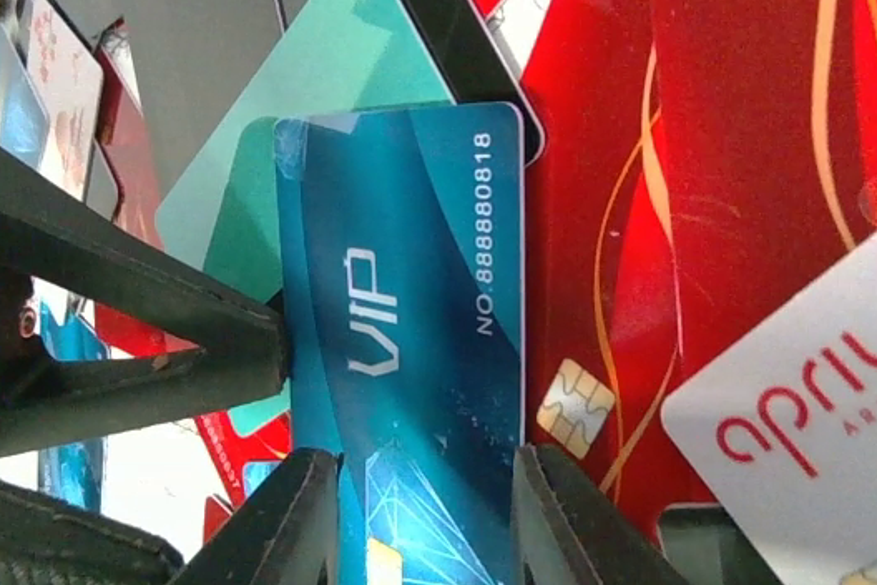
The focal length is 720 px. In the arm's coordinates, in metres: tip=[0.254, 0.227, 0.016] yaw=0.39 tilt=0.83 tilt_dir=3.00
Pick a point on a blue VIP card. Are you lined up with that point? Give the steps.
Blue VIP card: at (399, 180)
Spot straight below the gripper: (473, 469)
Gap right in the picture ≈ -0.012 m
Gap up in the picture ≈ 0.042 m
Picture right, in the arm's axes = (cos(yaw), sin(yaw)) = (cos(0.39), sin(0.39)) = (0.925, 0.380)
Picture up, in the arm's axes = (-sin(yaw), cos(yaw)) = (-0.380, 0.925)
Move = gap right · picture right + gap up · picture up = -0.012 · (0.925, 0.380) + 0.042 · (-0.380, 0.925) = (-0.027, 0.034) m
Target = tip + move = (0.254, 0.227) + (-0.027, 0.034) = (0.227, 0.261) m
Length of the move = √((-0.027)² + 0.034²) = 0.043 m
Lined up (within 0.02 m)? 0.043 ≥ 0.02, so no
